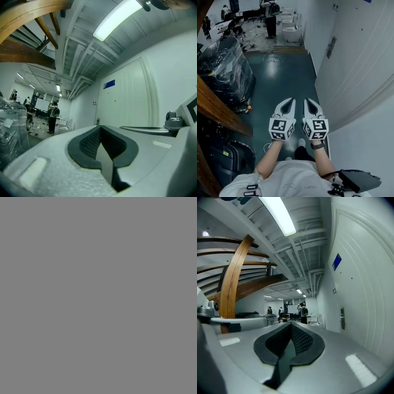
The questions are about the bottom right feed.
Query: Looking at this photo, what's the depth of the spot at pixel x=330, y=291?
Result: roughly 55.3 in
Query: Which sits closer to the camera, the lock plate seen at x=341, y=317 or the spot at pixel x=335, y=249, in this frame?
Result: the spot at pixel x=335, y=249
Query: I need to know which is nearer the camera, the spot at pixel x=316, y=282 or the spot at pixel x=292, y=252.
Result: the spot at pixel x=292, y=252
